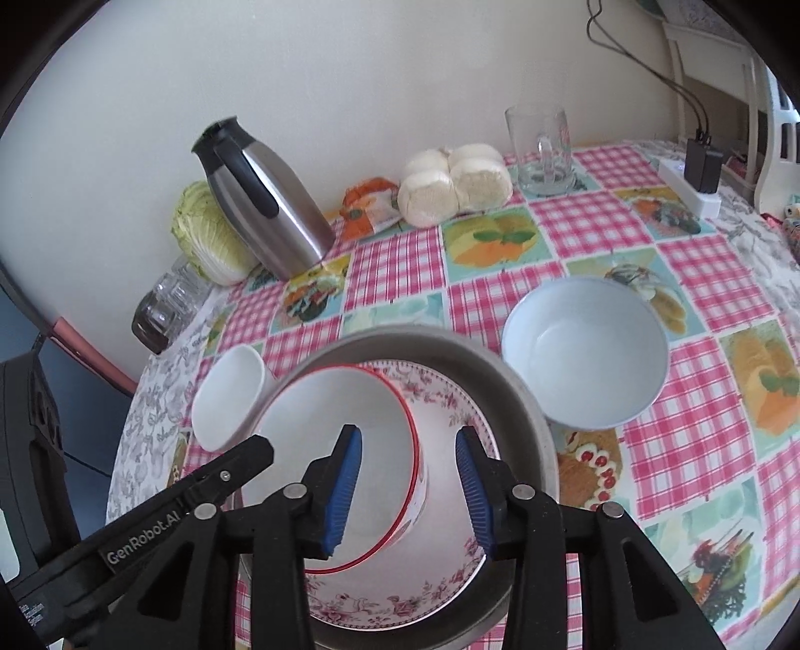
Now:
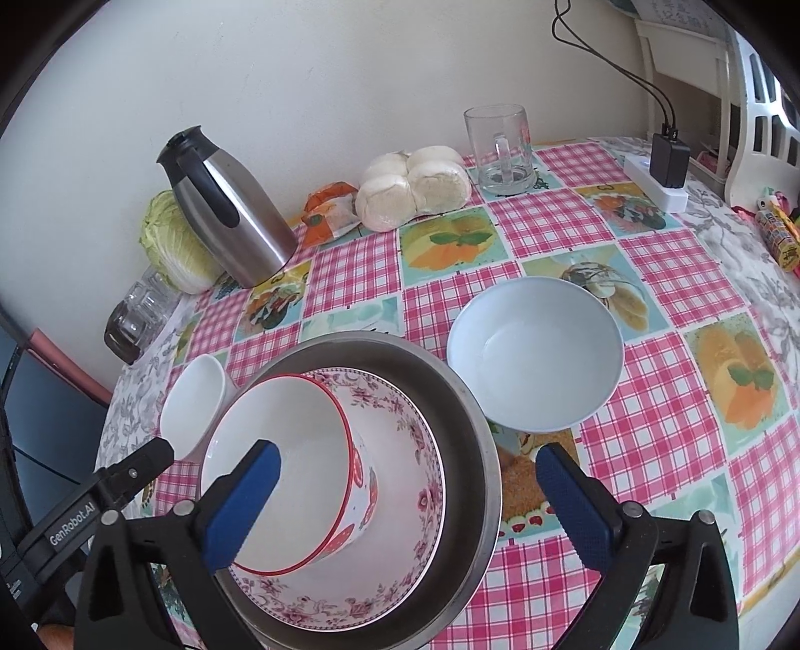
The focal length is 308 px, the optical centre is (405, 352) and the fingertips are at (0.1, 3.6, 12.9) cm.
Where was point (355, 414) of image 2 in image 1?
[411, 407]
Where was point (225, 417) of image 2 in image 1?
[272, 407]
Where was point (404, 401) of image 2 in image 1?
[459, 395]
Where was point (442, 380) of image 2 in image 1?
[499, 375]
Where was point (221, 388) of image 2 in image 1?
[261, 379]
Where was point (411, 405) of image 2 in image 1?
[467, 399]
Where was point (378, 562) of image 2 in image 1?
[425, 559]
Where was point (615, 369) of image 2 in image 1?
[662, 370]
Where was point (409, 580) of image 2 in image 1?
[460, 577]
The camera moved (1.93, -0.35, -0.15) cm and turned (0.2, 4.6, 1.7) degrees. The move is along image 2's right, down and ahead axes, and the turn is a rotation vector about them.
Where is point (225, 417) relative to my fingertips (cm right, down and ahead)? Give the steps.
In image 1: (272, 407)
Lens distortion: too large to triangulate
Depth by eye ≈ 17.3 cm
Right of the camera ≈ -11.7 cm
Down from the camera ≈ 4.2 cm
Offset = (right, down, depth) - fingertips = (-11.7, 4.2, 17.3) - (0.1, 3.6, 12.9) = (-11.8, 0.6, 4.4) cm
If I closed now, would that point be between the fingertips? no
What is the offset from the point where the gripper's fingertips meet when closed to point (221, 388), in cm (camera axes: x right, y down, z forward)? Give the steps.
In image 1: (261, 379)
Lens distortion: too large to triangulate
Depth by eye ≈ 24.1 cm
Right of the camera ≈ -16.6 cm
Down from the camera ≈ 3.2 cm
Offset = (right, down, depth) - fingertips = (-16.6, 3.2, 24.1) - (0.1, 3.6, 12.9) = (-16.7, -0.4, 11.2) cm
If I closed now, would that point be between the fingertips? no
